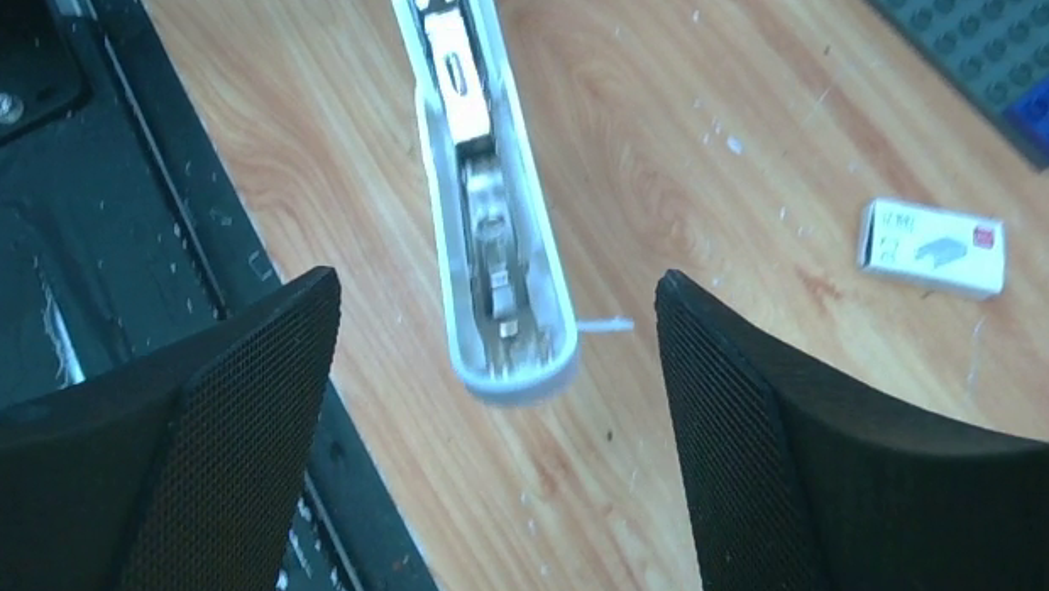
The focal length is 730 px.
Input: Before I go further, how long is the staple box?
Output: Roughly 6.0 centimeters.
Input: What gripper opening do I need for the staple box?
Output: Roughly 3.4 centimeters.
